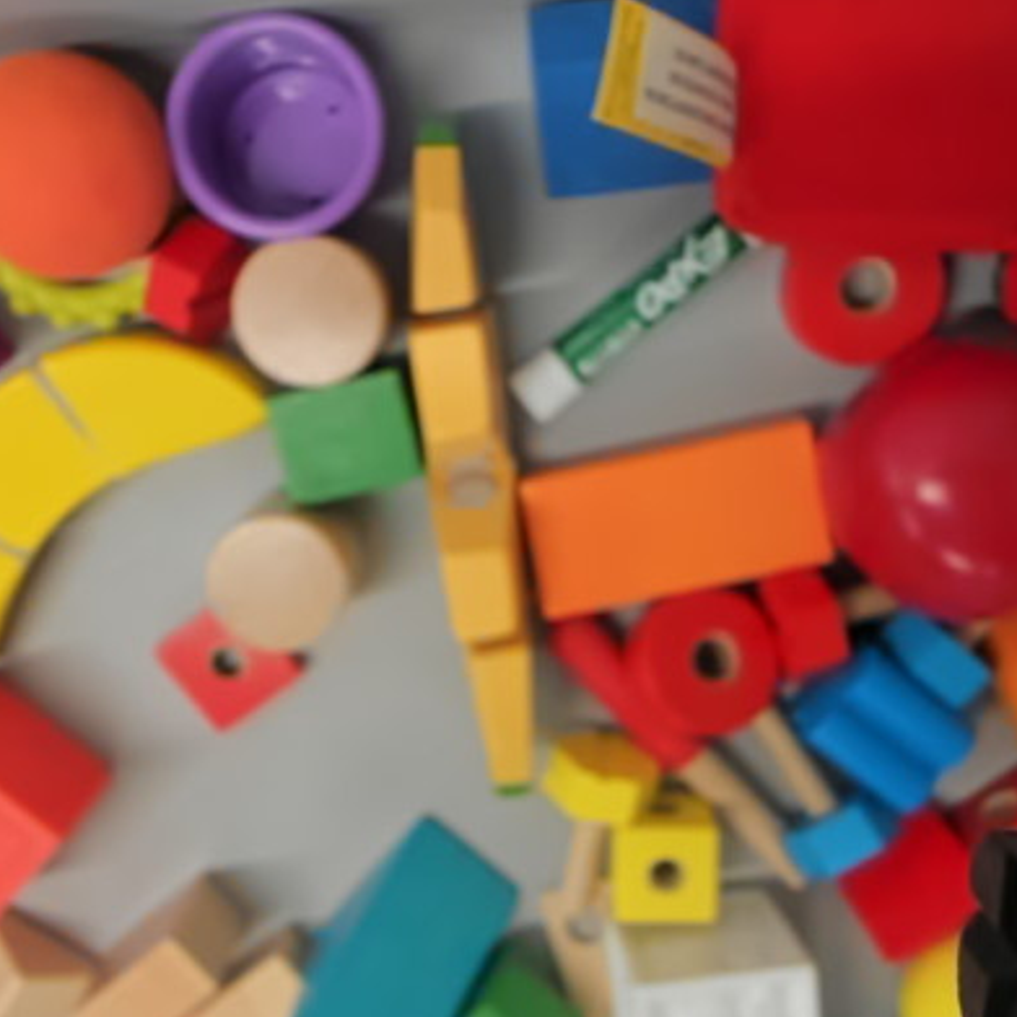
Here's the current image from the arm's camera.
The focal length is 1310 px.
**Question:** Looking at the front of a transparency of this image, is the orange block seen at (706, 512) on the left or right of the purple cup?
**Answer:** right

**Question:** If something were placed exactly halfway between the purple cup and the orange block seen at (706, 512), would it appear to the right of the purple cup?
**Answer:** yes

